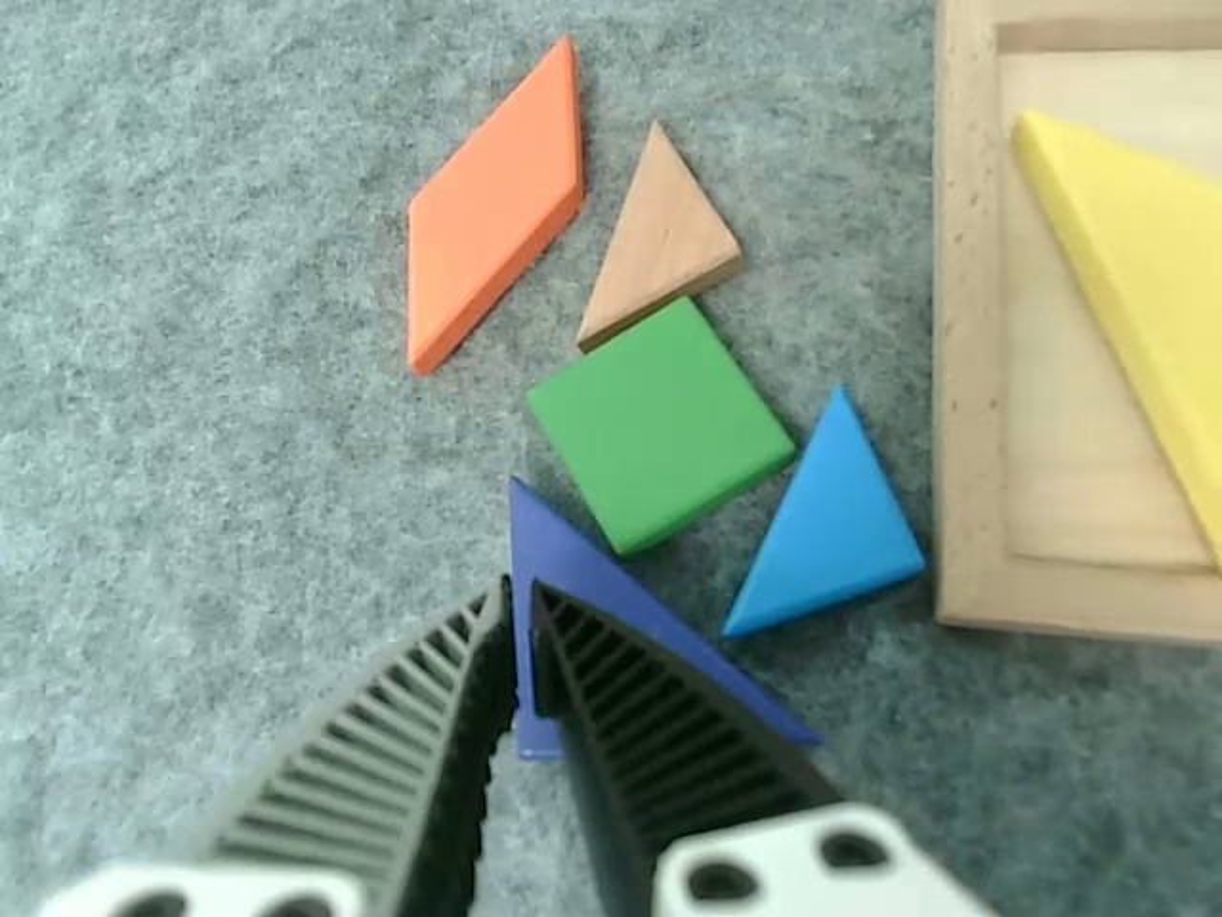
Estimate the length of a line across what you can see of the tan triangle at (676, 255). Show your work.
Real size ≈ 2.4 cm
Opposite edges: (614, 233), (732, 276)
Size in the image = √((732 − 614)² + (276 − 233)²) = 126 px
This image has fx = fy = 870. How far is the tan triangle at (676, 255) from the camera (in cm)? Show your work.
Distance from the camera = focal length × real size / size in the image = 870 × 2.4 / 126 = 16.6 cm
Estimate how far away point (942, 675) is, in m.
0.142
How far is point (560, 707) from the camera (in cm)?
11.0
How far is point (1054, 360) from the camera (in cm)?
14.8
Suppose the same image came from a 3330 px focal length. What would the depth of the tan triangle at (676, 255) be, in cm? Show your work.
Distance from the camera = focal length × real size / size in the image = 3330 × 2.4 / 126 = 63.4 cm
